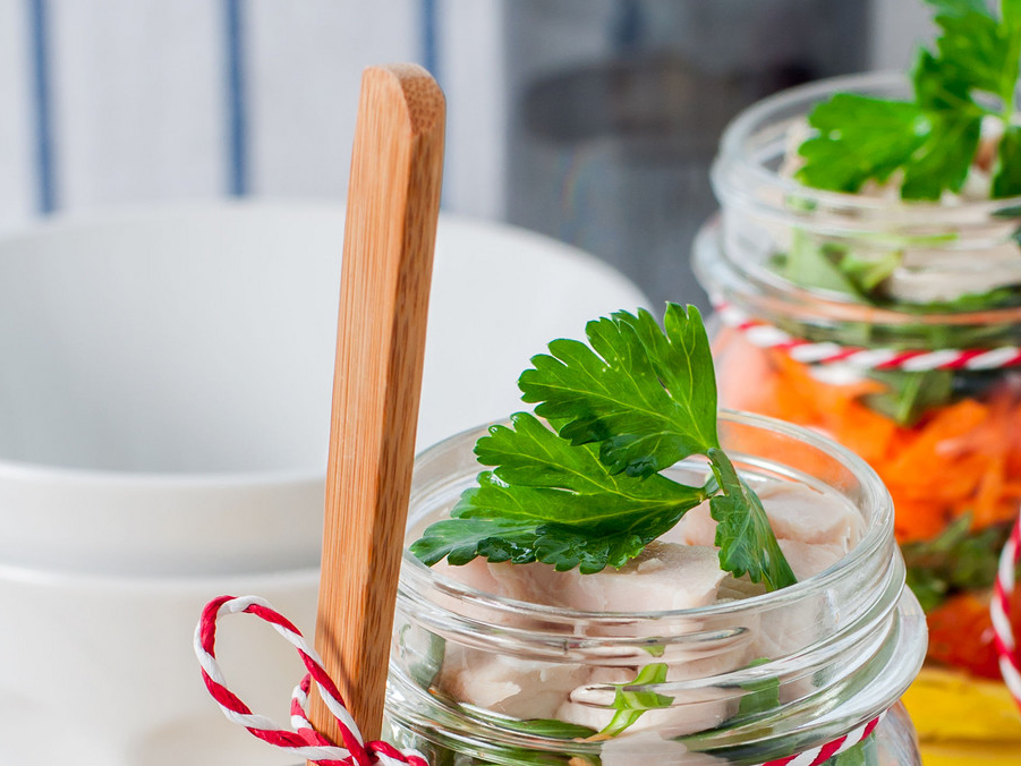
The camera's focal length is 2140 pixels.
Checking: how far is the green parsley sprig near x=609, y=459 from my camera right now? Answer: Seen from the camera, the green parsley sprig near x=609, y=459 lies at a depth of 32.7 centimetres.
